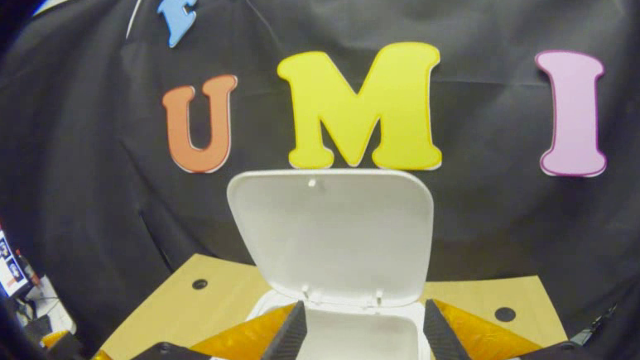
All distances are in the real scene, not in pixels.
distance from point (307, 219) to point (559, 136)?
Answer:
499 millimeters
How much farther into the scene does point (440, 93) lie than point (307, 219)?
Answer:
216 millimeters
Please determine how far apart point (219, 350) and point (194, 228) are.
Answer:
858 millimeters
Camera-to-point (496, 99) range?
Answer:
409 millimeters
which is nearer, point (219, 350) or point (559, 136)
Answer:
point (219, 350)
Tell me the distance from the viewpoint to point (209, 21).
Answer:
600 millimeters
